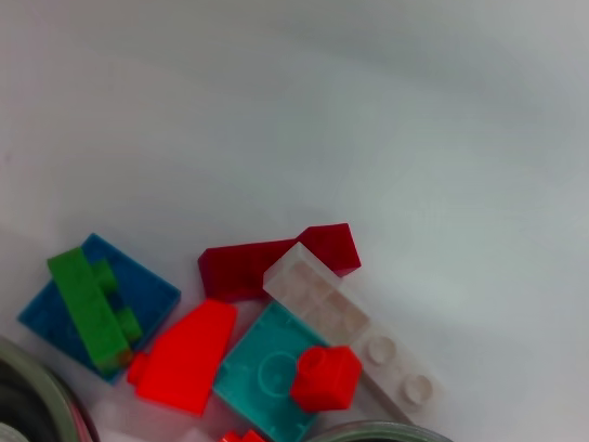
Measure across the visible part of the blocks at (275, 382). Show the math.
Real size: about 3.1 cm
Endpoints: (246, 418), (317, 333)
Size in the image = sqrt((317 - 246)^2 + (418 - 333)^2) = 111 px
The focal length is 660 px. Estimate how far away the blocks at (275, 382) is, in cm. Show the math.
Depth = focal length * real size / size in the image = 660 * 3.1 / 111 = 18.4 cm
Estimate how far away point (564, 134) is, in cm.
25.5
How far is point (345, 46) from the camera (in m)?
0.25
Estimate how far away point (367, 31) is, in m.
0.25
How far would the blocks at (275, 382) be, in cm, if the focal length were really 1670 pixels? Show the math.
Depth = focal length * real size / size in the image = 1670 * 3.1 / 111 = 46.6 cm
